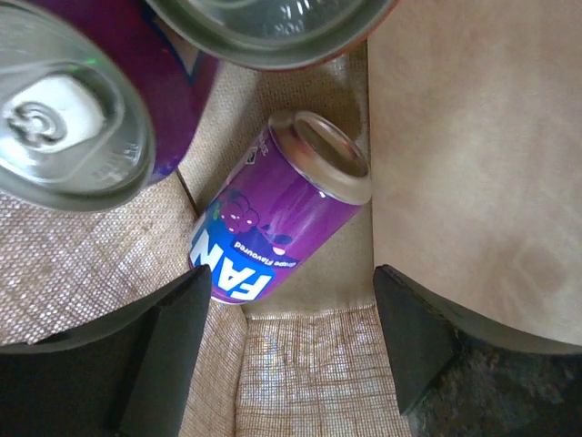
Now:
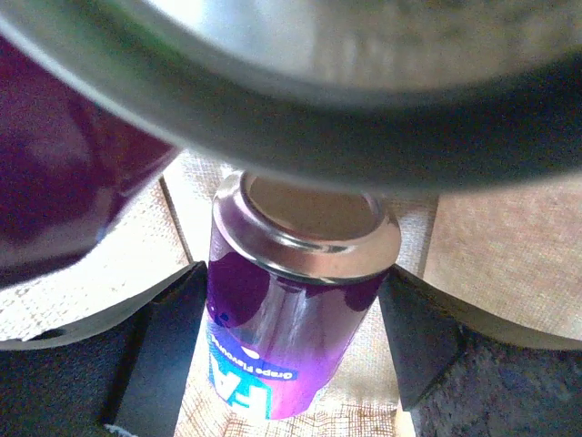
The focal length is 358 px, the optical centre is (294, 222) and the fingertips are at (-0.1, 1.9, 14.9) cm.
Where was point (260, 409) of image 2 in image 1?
[256, 292]
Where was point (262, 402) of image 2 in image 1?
[261, 287]
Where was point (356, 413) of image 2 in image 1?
[346, 314]
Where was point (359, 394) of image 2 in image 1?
[345, 297]
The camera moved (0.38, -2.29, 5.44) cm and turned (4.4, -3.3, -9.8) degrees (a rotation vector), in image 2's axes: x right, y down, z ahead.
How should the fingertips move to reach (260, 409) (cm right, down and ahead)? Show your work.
In image 1: (256, 292)
Lens distortion: small
Corrected for the turn = (256, 292) rotated by (-4.4, 3.3, 9.8) degrees = (262, 315)
Parallax in y = 315 − 409 = -94 px
Pixels from centre = 315 − 222 = 93 px
Depth = (focal length × move down − pixels from centre × move ahead) ÷ parallax = (358 × (-2.29) − 93 × 5.44) ÷ (-94) = (-819.82 − 505.92) ÷ (-94) = -1325.74 ÷ (-94) = 14.1 cm
Right of the camera = (x − centre x) × depth ÷ focal length = (260 − 294) × 14.1 ÷ 358 = -1.3 cm
Down from the camera = (y − centre y) × depth ÷ focal length = (409 − 222) × 14.1 ÷ 358 = 7.4 cm
Offset = (right, down, depth) − fingertips = (-1.3, 7.4, 14.1) − (-0.1, 1.9, 14.9) = (-1.2, 5.5, -0.8) cm
Would closing now pinch that exact spot? no
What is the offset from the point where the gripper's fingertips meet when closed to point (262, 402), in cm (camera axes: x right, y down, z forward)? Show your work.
In image 1: (261, 287)
Lens distortion: small
Corrected for the turn = (261, 287) rotated by (-4.4, 3.3, 9.8) degrees = (268, 310)
Parallax in y = 310 − 402 = -92 px
Pixels from centre = 310 − 222 = 88 px
Depth = (focal length × move down − pixels from centre × move ahead) ÷ parallax = (358 × (-2.29) − 88 × 5.44) ÷ (-92) = (-819.82 − 478.72) ÷ (-92) = -1298.54 ÷ (-92) = 14.1 cm
Right of the camera = (x − centre x) × depth ÷ focal length = (262 − 294) × 14.1 ÷ 358 = -1.3 cm
Down from the camera = (y − centre y) × depth ÷ focal length = (402 − 222) × 14.1 ÷ 358 = 7.1 cm
Offset = (right, down, depth) − fingertips = (-1.3, 7.1, 14.1) − (-0.1, 1.9, 14.9) = (-1.2, 5.2, -0.8) cm
Would closing now pinch that exact spot? no
